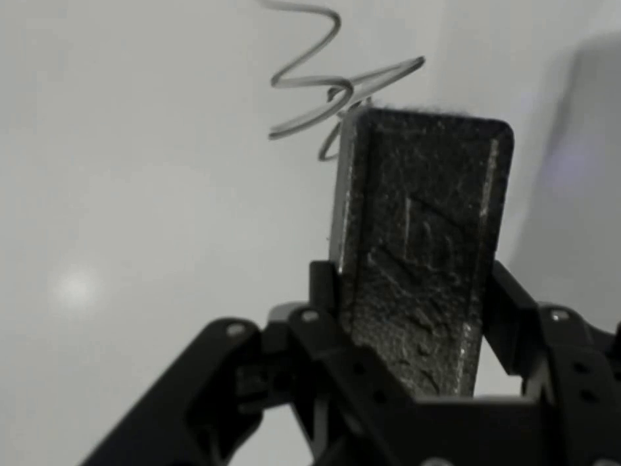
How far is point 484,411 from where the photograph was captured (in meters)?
0.093

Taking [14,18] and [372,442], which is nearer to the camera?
[372,442]

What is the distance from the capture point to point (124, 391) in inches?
11.13

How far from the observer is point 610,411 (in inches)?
3.26

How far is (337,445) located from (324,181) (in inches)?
7.06

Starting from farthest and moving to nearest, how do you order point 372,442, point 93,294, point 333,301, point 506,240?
1. point 93,294
2. point 506,240
3. point 333,301
4. point 372,442

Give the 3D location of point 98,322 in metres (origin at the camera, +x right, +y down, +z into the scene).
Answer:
(-0.122, 0.051, 0.278)

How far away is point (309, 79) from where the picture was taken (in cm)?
24.5

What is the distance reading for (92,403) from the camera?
28.5 cm

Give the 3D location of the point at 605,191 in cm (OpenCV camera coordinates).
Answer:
(14.5, -2.0, 23.6)

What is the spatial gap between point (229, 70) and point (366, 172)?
138mm

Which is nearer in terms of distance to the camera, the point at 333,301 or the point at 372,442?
the point at 372,442

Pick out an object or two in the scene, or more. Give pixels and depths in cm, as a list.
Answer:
- gray eraser (426,195): 14.5 cm
- scribble (311,83): 24.5 cm

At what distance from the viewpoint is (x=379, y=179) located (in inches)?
5.67

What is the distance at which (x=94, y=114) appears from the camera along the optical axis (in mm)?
261

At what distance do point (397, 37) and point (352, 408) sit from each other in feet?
0.662

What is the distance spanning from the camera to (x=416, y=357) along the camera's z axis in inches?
5.98

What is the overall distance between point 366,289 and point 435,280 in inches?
0.85
